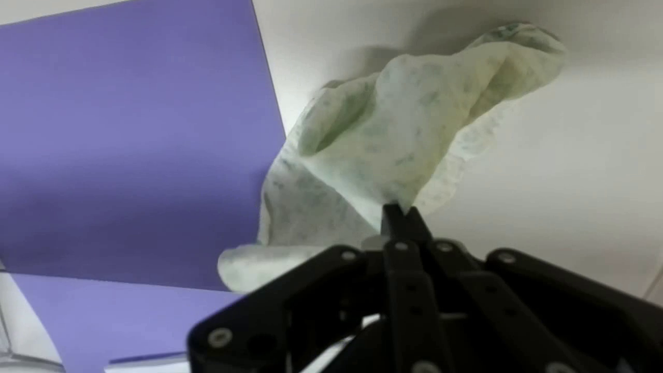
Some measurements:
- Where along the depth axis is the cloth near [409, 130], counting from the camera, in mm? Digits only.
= 177
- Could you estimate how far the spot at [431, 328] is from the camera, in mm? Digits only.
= 82
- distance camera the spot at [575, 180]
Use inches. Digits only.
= 12.6
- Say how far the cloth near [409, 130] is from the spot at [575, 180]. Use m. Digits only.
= 0.222
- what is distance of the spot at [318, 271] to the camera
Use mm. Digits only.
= 111
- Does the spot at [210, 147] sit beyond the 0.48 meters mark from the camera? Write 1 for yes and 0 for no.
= 0
